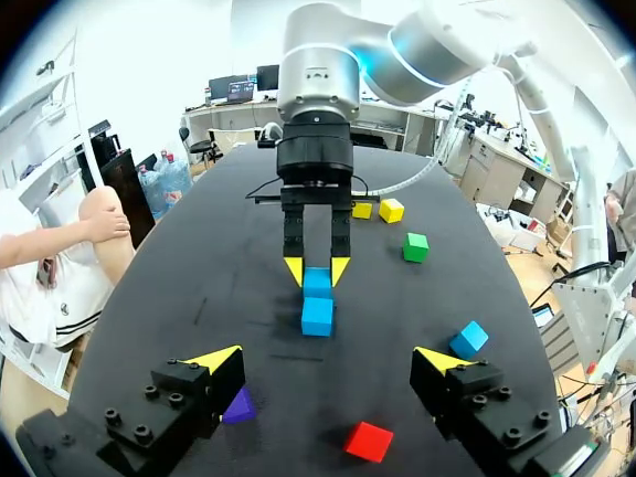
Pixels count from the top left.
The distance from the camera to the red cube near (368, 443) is 14.5 centimeters.
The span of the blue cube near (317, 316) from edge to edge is 3.0 centimeters.
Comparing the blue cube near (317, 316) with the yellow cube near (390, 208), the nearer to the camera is the blue cube.
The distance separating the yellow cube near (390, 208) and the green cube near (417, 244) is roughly 9.5 centimeters.
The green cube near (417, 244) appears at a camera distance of 31.4 centimeters.
